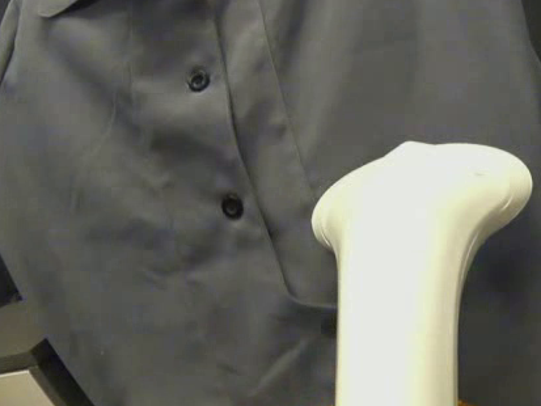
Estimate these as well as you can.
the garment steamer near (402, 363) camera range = 9.9 cm
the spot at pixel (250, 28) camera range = 26.9 cm
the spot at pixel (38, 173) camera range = 30.0 cm
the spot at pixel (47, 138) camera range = 30.1 cm
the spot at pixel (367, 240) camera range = 13.0 cm
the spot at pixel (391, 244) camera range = 12.4 cm
